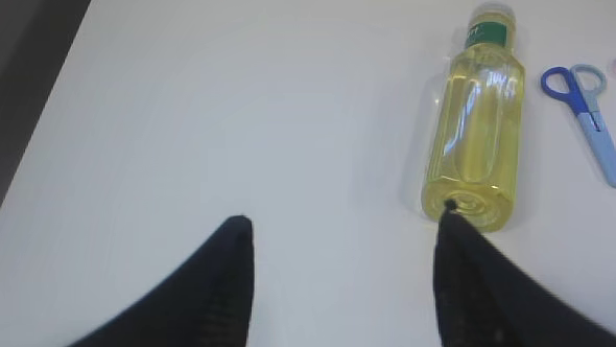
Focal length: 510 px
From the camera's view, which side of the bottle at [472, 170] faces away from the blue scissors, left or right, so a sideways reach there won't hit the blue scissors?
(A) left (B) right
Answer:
A
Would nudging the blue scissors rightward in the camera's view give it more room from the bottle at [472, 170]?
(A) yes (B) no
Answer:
A
